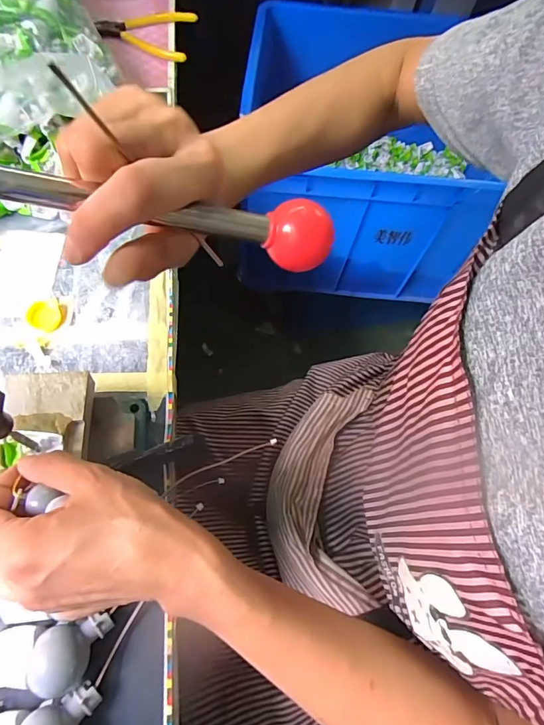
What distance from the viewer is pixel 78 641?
0.28 meters

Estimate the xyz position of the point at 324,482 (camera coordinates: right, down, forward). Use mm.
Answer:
(49, 115, 420)

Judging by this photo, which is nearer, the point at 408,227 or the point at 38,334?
the point at 38,334

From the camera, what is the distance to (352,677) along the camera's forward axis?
246mm

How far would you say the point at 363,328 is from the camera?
131.3cm

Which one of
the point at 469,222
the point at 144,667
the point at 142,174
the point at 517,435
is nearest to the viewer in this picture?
the point at 142,174

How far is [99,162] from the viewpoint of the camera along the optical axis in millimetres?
167

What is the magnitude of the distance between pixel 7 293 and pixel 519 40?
44.2 centimetres

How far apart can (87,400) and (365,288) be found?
75.2cm

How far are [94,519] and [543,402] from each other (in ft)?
0.73

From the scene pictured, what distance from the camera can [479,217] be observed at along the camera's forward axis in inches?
29.06

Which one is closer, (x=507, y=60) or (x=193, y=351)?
(x=507, y=60)

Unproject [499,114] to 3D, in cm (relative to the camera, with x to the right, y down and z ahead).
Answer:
(14.3, -15.7, 26.5)

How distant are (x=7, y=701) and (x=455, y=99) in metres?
0.49

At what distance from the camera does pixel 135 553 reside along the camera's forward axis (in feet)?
0.73

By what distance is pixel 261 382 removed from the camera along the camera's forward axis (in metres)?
1.27

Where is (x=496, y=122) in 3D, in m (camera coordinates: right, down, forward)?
(0.143, -0.154, 0.270)

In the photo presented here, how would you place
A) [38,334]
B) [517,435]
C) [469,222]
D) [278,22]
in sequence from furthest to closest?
[278,22]
[469,222]
[38,334]
[517,435]

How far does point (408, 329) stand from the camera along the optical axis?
1.30 m

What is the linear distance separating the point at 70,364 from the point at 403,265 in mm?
705

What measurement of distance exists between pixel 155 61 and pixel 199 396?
0.83 metres

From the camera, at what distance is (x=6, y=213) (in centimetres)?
42.3

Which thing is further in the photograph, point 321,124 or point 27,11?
point 27,11
